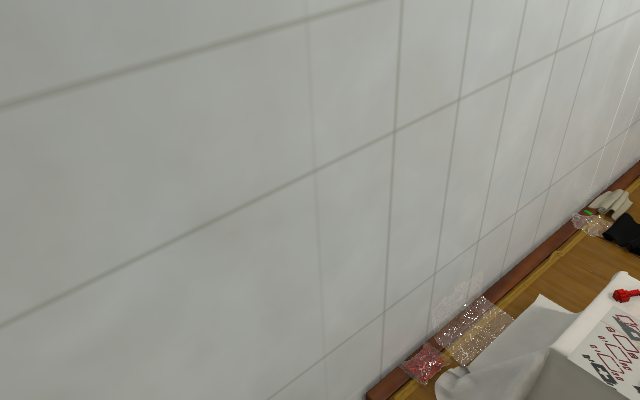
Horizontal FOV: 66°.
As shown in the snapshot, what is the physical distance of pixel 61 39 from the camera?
1.624ft

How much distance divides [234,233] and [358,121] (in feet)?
0.939

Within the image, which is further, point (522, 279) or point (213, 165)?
point (522, 279)

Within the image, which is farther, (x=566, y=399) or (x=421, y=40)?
(x=566, y=399)

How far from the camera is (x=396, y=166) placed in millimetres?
987

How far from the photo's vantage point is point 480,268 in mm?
1540

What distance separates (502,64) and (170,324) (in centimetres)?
86.6

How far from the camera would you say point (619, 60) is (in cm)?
154.8

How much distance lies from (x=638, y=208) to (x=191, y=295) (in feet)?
6.278

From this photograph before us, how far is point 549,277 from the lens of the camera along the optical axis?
1.691 metres

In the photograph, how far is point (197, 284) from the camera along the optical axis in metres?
0.767

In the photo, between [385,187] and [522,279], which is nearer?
[385,187]

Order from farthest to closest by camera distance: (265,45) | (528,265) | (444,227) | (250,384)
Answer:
(528,265) → (444,227) → (250,384) → (265,45)

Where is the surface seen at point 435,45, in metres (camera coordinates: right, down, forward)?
(0.211, -0.283, 0.899)

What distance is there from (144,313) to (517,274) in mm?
1360

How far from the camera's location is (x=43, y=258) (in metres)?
0.583

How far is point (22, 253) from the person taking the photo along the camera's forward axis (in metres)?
0.564

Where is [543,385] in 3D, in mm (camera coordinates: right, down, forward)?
(546, 453, 1200)

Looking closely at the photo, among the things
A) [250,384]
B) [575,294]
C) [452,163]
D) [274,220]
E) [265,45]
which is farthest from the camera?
[575,294]

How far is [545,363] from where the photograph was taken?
1.169 meters

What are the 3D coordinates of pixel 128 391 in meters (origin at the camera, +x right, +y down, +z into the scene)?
(-0.300, 0.300, 0.770)

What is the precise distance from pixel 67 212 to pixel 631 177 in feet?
7.472

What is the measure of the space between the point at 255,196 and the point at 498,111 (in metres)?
0.692
